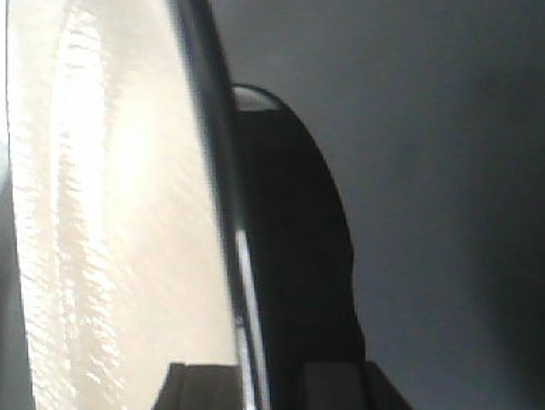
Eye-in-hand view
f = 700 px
- Tell me which of point 148,222 and point 288,160 is more distant from the lens.
- point 148,222
- Checking: how far is point 527,253 from point 431,248?
- 4.3 centimeters
- By what amount is point 441,85 deeper than point 195,55?
- 17.7 centimeters
- Is point 431,248 more distant from the camera than 11 centimeters? Answer yes or no.
- yes
- What is the distance between point 195,55 and point 148,222, measured point to point?
- 10.7 centimeters
- what is distance of point 51,79 to the camera
- 22.4 centimeters
- Tell me how far into the scene point 527,253 sits, measured from the camera.
- 22.9 centimeters
